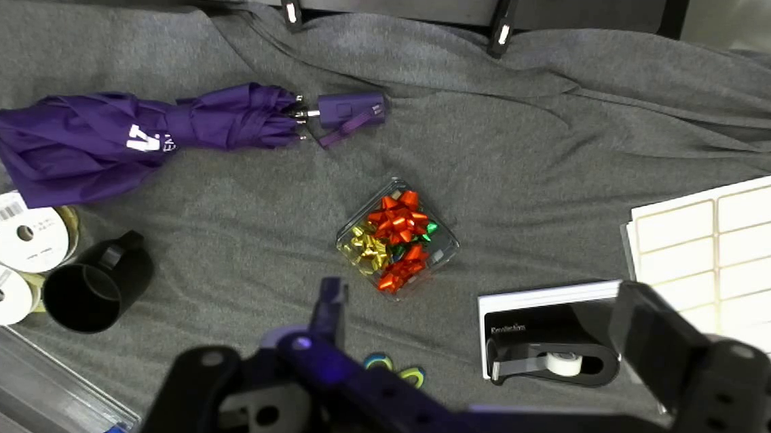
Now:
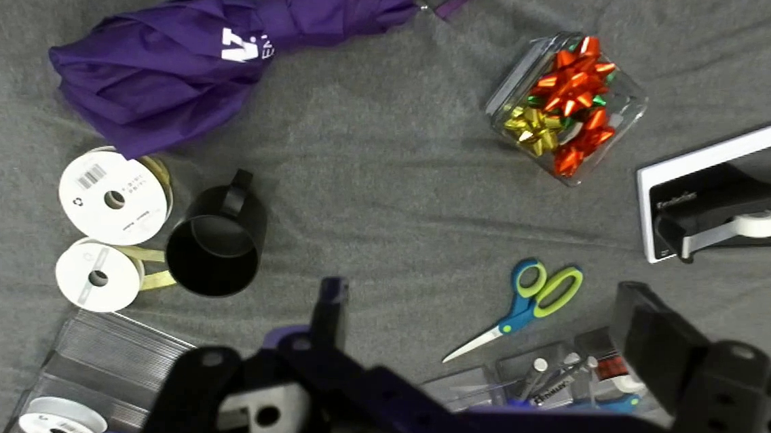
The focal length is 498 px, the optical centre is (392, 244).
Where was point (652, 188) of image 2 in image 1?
[487, 314]
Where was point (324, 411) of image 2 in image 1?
on the gripper
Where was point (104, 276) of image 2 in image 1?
[2, 293]
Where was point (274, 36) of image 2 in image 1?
[176, 137]
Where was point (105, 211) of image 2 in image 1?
[15, 241]
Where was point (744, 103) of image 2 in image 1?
[572, 260]
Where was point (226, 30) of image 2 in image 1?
[134, 126]
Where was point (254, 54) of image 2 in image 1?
[156, 147]
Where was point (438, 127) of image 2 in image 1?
[311, 228]
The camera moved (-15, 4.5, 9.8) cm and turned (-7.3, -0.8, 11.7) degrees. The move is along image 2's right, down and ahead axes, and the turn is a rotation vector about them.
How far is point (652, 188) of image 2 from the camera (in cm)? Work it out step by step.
Same point in image 1: (487, 314)
Lens distortion: small
Without the rotation = (487, 314) rotated by (7.3, 0.8, -11.7) degrees = (499, 229)
Shift in x = 499 − 652 = -153 px
Pixels from centre = 499 − 392 = 107 px
Depth = (focal length × move right − pixels from centre × move ahead) / shift = (498 × (-15) − 107 × 9.8) / (-153) = (-7470 − 1048.6) / (-153) = -8518.6 / (-153) = 55.7 cm
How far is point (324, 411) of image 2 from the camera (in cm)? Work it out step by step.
Same point in image 1: it moves with the camera, so can't triangulate
Estimated depth ≈ 9.9 cm
